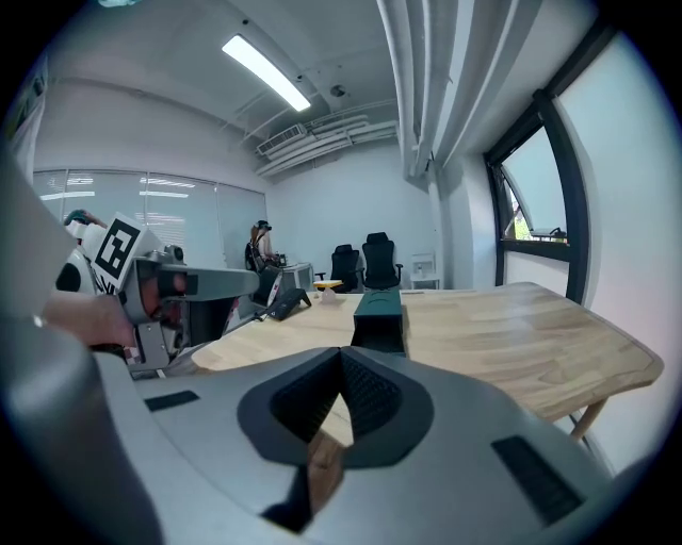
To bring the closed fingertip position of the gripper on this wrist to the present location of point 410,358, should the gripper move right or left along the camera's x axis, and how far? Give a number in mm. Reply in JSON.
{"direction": "right", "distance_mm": 176}

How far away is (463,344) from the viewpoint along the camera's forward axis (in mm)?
341

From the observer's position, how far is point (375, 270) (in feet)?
8.633

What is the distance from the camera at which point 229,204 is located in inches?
93.97

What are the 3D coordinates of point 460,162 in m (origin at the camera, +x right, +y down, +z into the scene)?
(1.206, -1.076, 1.223)

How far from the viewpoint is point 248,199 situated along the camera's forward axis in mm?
2759

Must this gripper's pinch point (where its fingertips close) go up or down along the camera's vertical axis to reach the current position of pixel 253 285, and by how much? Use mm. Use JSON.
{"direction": "up", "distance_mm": 35}

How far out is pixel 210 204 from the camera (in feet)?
6.776

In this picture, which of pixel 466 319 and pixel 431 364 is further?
pixel 466 319

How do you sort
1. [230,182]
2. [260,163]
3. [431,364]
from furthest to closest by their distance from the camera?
1. [260,163]
2. [230,182]
3. [431,364]

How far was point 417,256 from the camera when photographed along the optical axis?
97.45 inches

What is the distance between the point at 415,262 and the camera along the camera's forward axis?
250.4 centimetres

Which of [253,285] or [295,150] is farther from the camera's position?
[295,150]

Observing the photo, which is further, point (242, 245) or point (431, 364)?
point (242, 245)

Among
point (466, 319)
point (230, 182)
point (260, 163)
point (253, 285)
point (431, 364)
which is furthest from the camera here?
point (260, 163)

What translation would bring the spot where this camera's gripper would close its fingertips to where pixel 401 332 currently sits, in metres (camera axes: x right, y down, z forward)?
(0.170, 0.122, 0.300)

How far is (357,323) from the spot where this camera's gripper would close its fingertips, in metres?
0.402

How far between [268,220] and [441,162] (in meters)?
3.416

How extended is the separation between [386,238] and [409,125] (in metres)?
1.716

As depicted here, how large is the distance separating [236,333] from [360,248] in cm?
247.9

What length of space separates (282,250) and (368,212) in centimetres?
198.1

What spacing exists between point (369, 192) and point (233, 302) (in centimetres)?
287.4

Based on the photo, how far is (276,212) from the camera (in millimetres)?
3300

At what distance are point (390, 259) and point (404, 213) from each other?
80.5 centimetres

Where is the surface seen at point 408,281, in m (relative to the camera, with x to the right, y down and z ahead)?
(1.161, 0.223, 2.649)

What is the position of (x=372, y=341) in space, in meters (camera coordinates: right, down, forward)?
(0.091, 0.214, 0.444)

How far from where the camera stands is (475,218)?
4.126 feet
